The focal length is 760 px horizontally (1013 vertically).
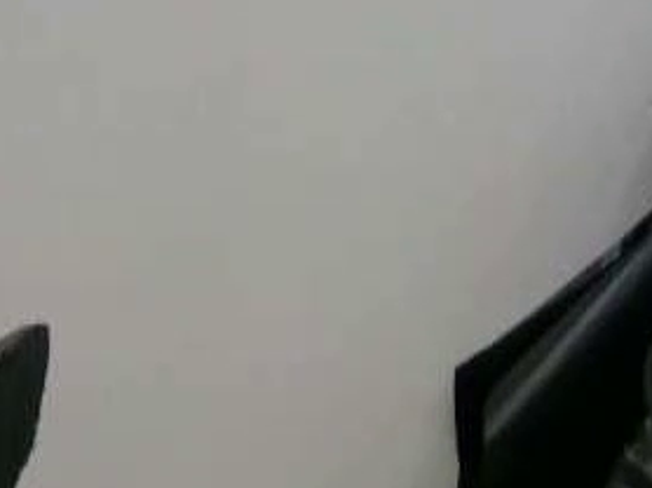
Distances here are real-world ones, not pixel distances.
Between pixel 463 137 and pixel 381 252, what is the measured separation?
2.69 inches

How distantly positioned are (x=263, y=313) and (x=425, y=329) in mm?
95

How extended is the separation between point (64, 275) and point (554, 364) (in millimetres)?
270

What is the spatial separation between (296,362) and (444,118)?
0.439 ft

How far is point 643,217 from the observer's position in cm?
46.9

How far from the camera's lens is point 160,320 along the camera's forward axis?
1.368ft

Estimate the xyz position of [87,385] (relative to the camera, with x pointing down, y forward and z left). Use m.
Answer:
(0.059, 0.410, 0.131)

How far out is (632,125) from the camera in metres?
0.47

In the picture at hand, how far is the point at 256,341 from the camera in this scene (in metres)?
0.43

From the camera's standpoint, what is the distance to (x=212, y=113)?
420mm

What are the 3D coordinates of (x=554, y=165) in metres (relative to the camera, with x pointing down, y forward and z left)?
(-0.033, 0.459, -0.133)

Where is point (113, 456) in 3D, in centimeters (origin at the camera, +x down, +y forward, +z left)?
(8.9, 41.3, 11.9)

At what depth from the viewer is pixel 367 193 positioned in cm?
43.8

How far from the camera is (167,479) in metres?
0.42

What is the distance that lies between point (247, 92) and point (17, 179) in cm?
12.8

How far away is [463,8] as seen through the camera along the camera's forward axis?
44.6 centimetres

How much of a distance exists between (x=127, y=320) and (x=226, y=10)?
0.14 meters

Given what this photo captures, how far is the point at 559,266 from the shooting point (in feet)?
1.51
